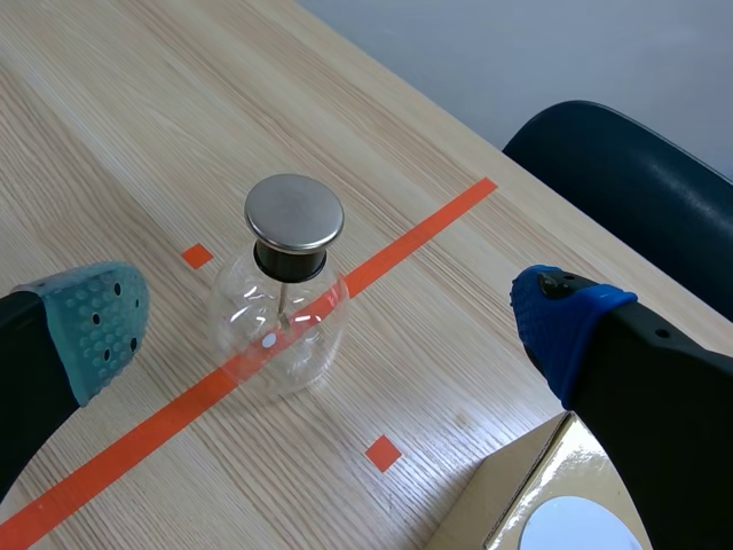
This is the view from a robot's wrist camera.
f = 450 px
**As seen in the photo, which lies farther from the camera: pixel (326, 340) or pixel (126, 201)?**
Pixel (126, 201) is farther.

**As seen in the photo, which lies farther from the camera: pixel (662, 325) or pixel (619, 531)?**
Pixel (619, 531) is farther.

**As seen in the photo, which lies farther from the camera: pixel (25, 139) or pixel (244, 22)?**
Pixel (244, 22) is farther.

